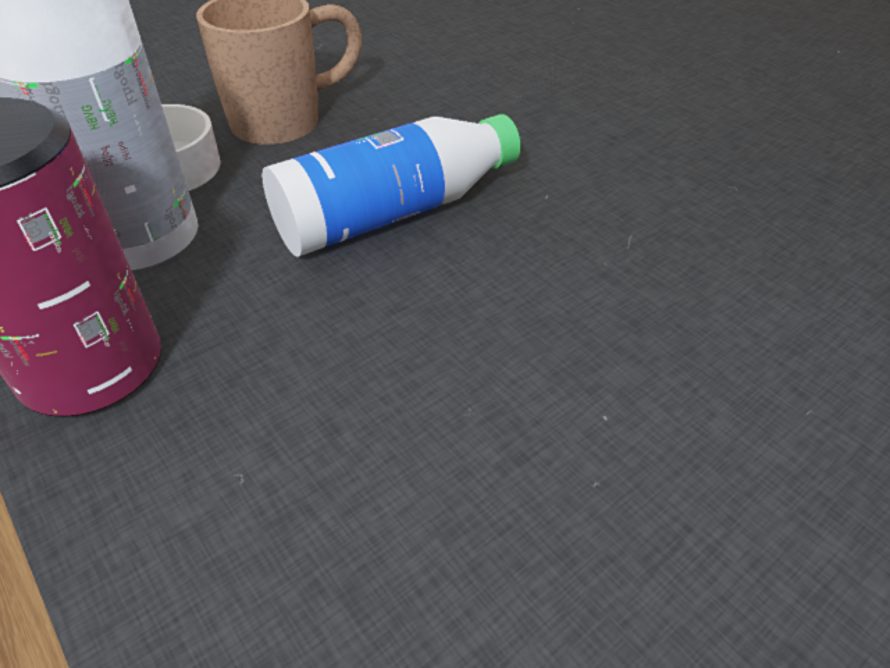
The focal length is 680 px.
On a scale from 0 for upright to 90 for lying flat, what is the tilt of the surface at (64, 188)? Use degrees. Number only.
0
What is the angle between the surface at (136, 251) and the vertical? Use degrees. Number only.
1
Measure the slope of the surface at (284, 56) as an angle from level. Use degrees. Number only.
89
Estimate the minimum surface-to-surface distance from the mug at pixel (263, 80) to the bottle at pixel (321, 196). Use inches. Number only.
3.3
